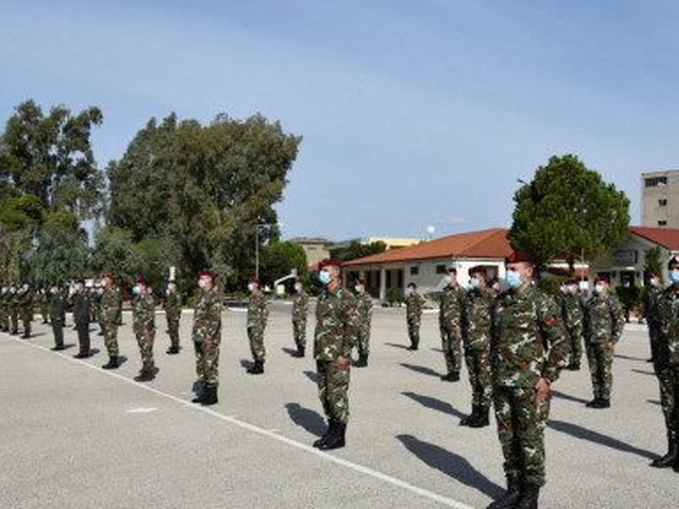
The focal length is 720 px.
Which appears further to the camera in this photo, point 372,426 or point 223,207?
point 223,207

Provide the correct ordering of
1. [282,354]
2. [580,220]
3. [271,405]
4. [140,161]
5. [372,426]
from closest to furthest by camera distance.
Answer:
[372,426] < [271,405] < [282,354] < [580,220] < [140,161]

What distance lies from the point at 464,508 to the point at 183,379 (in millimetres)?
8957

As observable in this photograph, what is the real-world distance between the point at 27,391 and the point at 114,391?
4.69ft

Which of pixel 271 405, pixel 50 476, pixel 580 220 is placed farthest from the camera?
pixel 580 220

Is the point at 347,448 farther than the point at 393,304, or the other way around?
the point at 393,304

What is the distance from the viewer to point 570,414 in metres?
9.52

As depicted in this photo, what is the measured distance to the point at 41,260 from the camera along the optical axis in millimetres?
46501

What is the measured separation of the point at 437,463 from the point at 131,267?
142ft

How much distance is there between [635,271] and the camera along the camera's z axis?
4356 centimetres

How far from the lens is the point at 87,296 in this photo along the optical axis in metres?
17.9

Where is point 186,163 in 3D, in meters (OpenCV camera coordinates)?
(-10.80, -6.41, 51.78)

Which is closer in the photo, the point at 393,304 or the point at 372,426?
the point at 372,426

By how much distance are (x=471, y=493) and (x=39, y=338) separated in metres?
21.6

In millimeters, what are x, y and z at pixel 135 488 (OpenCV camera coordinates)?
(-1742, 2004, 6135)

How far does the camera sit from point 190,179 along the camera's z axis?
51.8 metres

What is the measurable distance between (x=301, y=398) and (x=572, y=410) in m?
4.01

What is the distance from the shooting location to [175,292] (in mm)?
19144

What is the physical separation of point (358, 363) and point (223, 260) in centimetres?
3709

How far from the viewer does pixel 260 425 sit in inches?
352

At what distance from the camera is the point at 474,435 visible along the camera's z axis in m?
8.25

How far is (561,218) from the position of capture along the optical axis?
4206 cm

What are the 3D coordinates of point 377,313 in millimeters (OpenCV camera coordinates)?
(2385, 3711, 44694)
